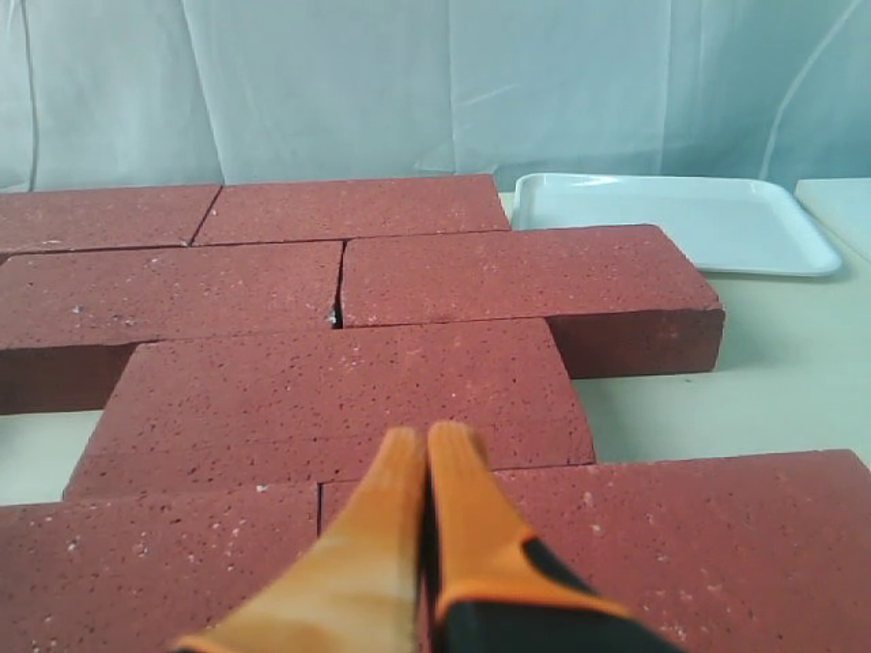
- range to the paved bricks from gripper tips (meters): 0.228
